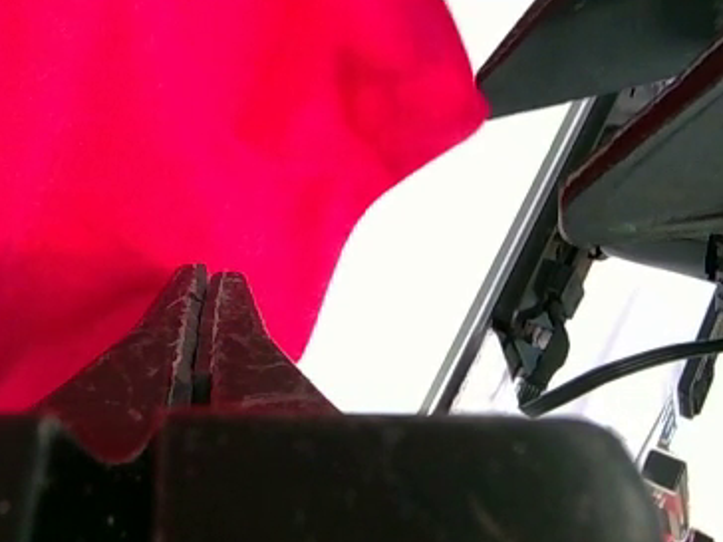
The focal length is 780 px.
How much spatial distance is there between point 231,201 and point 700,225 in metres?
0.096

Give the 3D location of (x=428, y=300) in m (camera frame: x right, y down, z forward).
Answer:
(0.024, 0.011, 0.302)

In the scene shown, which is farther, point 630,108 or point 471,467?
point 630,108

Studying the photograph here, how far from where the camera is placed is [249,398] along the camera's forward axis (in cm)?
8.6

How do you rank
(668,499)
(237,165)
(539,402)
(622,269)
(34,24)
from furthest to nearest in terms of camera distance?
(668,499), (622,269), (539,402), (237,165), (34,24)

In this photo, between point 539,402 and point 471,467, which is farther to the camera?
point 539,402

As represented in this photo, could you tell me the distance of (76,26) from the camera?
0.131 meters

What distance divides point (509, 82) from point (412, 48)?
0.086ft

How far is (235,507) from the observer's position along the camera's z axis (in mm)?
33

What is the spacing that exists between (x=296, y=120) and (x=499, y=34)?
0.438 feet

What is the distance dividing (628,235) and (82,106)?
10.9 cm

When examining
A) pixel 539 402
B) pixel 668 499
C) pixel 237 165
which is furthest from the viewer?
pixel 668 499

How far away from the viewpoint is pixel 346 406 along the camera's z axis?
27.0 centimetres

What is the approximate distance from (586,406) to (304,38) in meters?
0.430

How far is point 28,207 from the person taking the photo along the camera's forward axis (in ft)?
0.430

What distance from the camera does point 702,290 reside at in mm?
793

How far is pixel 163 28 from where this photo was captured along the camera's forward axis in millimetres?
151

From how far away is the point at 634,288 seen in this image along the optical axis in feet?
1.891

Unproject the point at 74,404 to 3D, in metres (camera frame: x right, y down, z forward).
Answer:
(-0.031, 0.014, 0.082)

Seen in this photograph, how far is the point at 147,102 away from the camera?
150 mm

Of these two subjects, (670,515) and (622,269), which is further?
(670,515)

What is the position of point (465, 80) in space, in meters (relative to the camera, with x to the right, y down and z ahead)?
(0.027, -0.050, 0.206)

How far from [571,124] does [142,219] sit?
10.55 inches
